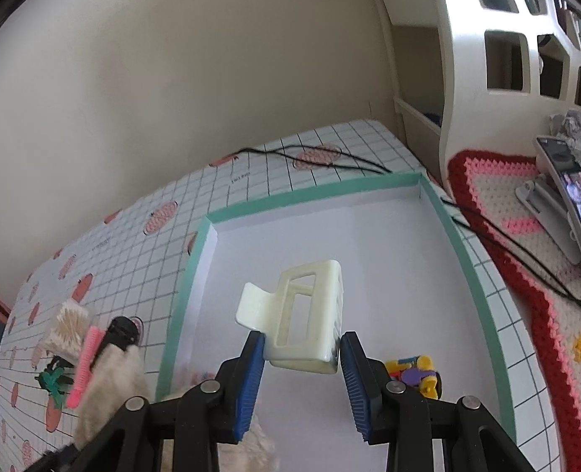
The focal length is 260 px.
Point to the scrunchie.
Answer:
(106, 390)

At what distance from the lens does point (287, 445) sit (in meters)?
0.124

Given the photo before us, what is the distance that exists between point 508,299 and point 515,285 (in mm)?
23

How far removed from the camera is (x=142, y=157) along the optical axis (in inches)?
19.55

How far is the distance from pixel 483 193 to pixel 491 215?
2.8 centimetres

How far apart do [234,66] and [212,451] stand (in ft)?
1.715

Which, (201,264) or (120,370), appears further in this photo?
(201,264)

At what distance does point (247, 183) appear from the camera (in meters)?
0.355

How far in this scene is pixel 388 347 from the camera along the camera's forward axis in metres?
0.151

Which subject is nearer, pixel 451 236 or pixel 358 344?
pixel 358 344

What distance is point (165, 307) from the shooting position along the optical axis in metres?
0.242

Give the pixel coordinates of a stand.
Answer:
(552, 216)

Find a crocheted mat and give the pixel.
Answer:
(546, 310)

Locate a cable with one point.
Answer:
[316,160]

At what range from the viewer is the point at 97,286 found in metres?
0.320

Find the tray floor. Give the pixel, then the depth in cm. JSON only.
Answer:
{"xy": [337, 243], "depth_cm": 22.6}

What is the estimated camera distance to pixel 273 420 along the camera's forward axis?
0.138m

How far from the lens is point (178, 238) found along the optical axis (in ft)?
1.047

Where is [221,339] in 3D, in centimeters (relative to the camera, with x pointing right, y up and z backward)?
(-5.7, -8.3, -19.3)

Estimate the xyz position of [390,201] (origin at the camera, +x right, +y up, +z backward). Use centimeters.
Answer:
(9.9, 3.7, -24.3)

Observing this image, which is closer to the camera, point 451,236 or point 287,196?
point 451,236

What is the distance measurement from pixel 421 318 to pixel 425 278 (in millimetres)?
35
